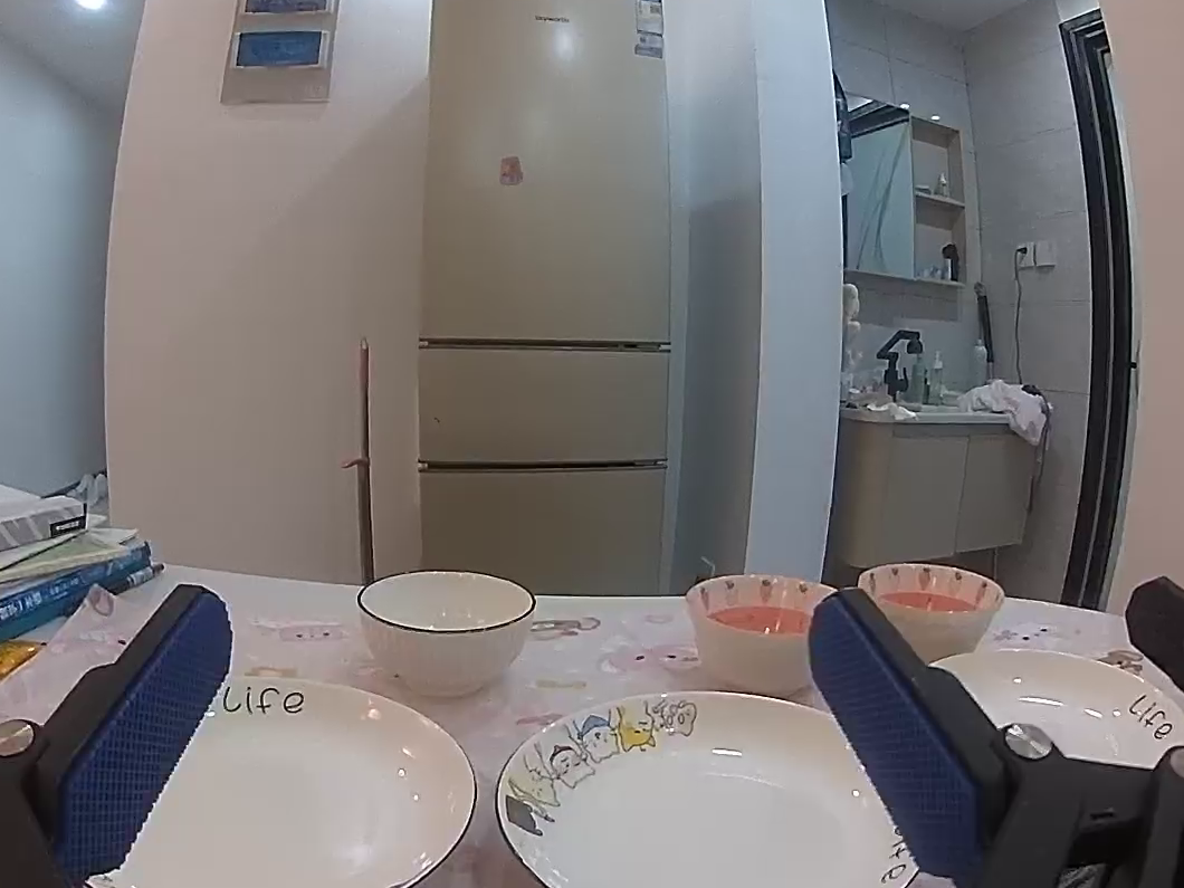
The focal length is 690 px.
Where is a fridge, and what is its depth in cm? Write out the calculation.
Pixel: (546, 308)
Edge pixels: (421, 282), (669, 288)
Apparent size = √((669 - 421)² + (288 - 282)²) = 248 px
Physical size ≈ 51.4 cm
Depth = focal length · physical size / apparent size = 690 · 51.4 / 248 = 143.0 cm
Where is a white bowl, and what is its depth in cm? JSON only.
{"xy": [440, 641], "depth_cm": 39.0}
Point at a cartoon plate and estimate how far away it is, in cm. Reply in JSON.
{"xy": [719, 822], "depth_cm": 27.2}
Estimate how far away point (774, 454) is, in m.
1.55
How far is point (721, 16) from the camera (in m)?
1.65
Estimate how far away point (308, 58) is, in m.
1.75
